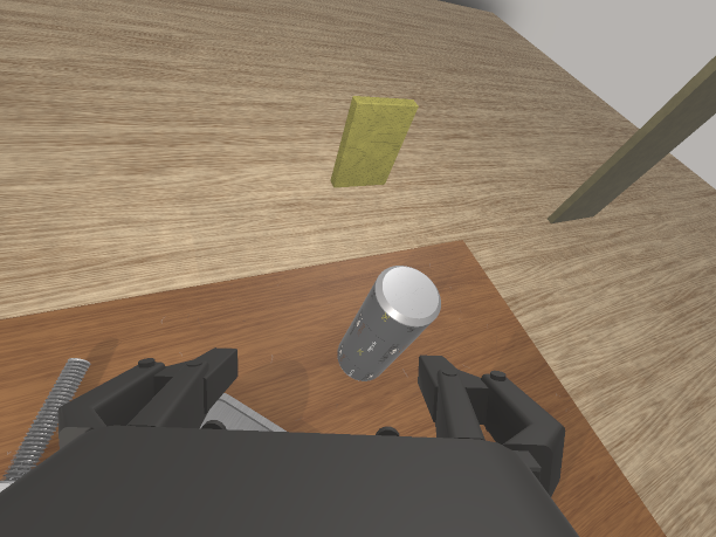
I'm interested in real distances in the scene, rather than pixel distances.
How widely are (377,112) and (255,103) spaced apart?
90.3 cm

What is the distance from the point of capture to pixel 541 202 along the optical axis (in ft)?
7.083

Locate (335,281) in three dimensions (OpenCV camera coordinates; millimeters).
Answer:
(-27, 16, 399)

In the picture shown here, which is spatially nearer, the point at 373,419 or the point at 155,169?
the point at 373,419

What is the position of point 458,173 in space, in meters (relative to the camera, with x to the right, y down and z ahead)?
(0.629, -0.589, 2.092)

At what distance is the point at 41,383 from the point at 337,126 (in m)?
2.009

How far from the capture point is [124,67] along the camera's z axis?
5.909ft

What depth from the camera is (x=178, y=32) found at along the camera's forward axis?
216.9 cm

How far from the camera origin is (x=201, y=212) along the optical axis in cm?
137.6

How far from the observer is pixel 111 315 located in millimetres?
307

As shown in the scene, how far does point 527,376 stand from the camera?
395mm

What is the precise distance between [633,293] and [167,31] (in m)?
3.231

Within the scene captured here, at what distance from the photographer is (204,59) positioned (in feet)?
6.774

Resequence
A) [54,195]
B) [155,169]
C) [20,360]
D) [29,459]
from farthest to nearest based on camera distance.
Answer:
1. [155,169]
2. [54,195]
3. [20,360]
4. [29,459]

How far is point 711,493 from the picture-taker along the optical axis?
126.2 centimetres

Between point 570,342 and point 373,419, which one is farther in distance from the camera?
point 570,342

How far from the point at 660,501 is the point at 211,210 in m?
2.024
